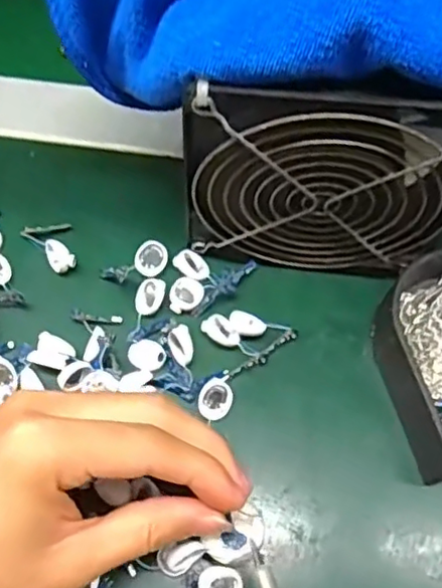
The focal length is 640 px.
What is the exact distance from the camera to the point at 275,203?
0.945 ft

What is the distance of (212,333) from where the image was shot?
1.033 feet

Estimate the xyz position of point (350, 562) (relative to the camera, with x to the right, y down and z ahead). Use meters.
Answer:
(0.058, 0.120, 0.281)

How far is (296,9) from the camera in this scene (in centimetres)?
21.7

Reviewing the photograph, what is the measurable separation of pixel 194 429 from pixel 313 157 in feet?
0.385

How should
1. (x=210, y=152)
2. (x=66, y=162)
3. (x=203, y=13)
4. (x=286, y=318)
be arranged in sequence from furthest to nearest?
(x=66, y=162), (x=286, y=318), (x=210, y=152), (x=203, y=13)

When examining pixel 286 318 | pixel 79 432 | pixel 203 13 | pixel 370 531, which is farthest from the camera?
pixel 286 318

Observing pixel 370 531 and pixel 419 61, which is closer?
pixel 419 61

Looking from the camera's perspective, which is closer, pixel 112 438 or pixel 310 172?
pixel 112 438

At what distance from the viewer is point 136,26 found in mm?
259

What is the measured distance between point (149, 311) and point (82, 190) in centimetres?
8.9

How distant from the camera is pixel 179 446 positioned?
0.225 m

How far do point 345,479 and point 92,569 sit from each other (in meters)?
0.127

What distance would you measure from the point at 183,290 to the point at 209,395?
0.057 meters

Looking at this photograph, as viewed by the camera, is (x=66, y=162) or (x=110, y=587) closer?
(x=110, y=587)

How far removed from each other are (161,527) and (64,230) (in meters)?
0.174

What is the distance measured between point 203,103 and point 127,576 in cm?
19.8

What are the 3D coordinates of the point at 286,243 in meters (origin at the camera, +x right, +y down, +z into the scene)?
(0.032, -0.024, 0.320)

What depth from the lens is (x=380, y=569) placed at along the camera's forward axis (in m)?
0.280

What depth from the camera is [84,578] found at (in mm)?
224

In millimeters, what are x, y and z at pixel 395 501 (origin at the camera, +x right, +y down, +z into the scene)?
(80, 95, 293)

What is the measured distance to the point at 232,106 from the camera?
0.241 meters

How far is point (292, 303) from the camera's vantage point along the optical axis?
0.333 meters
